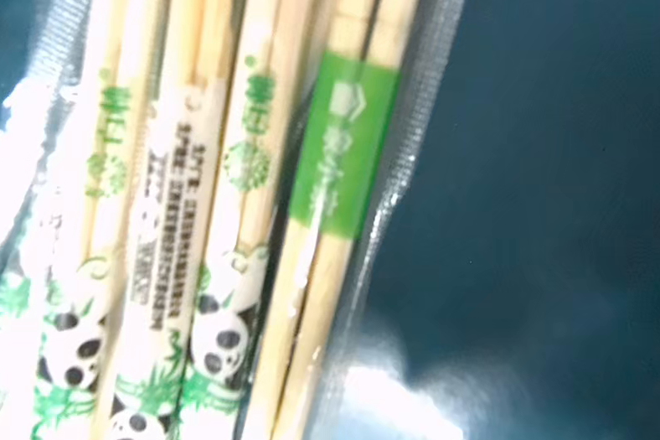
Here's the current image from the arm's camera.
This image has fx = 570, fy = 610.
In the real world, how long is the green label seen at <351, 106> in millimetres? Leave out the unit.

26

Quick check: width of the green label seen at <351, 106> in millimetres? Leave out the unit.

12

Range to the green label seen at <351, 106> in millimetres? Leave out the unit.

86

